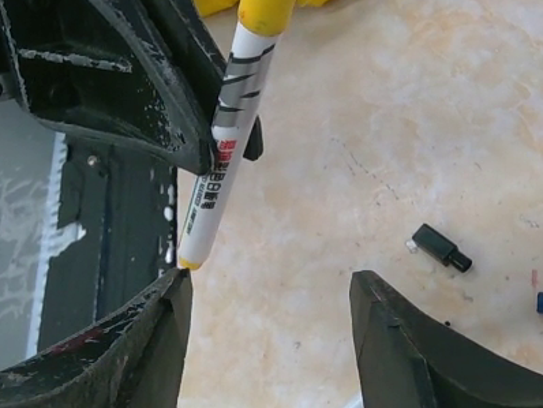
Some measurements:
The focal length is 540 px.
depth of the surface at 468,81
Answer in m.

About 0.340 m.

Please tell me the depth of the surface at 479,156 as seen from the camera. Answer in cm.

Looks like 31.6 cm.

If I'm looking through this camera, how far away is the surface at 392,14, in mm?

About 390 mm from the camera.

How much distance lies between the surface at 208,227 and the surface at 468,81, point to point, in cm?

Estimated: 24.5 cm.

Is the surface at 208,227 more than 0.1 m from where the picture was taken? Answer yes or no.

Yes

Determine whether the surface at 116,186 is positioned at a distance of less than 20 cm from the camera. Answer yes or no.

No

